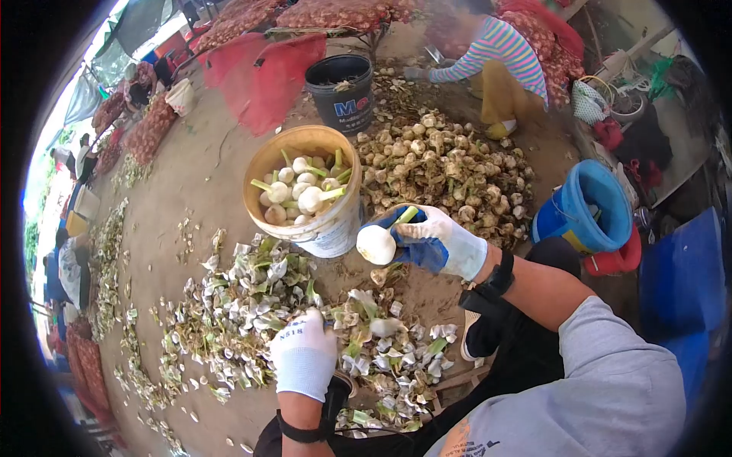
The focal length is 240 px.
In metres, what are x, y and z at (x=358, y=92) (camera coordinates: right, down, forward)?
(-0.100, -0.571, 0.820)

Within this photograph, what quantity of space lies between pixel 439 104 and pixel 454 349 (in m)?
1.214

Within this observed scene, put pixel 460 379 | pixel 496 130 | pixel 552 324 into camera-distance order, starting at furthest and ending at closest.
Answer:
pixel 496 130 > pixel 460 379 > pixel 552 324

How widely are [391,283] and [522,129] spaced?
3.579ft

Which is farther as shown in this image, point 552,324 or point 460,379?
point 460,379

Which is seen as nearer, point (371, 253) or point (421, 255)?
point (371, 253)

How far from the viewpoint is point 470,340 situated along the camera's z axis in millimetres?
626

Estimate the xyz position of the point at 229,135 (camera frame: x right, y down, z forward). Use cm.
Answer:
(-96.2, -62.3, 115.2)

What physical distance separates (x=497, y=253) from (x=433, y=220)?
4.30 inches

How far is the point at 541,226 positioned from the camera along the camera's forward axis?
80.2cm

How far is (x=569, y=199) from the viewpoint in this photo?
0.587 m

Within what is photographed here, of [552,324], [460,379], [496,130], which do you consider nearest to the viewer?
[552,324]

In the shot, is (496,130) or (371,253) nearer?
(371,253)

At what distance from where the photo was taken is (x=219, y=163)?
108.6 cm

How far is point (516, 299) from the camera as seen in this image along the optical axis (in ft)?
0.994

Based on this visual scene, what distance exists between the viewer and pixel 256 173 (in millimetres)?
590

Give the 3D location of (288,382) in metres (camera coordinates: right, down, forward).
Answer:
(-0.115, 0.178, 0.227)

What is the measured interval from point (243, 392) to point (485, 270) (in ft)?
3.454

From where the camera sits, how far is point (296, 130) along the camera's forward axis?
61.2cm

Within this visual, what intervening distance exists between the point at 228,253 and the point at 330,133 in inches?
28.61

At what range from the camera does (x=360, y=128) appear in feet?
3.456

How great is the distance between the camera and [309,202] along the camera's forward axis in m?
0.531

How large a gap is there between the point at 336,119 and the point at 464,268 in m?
0.898
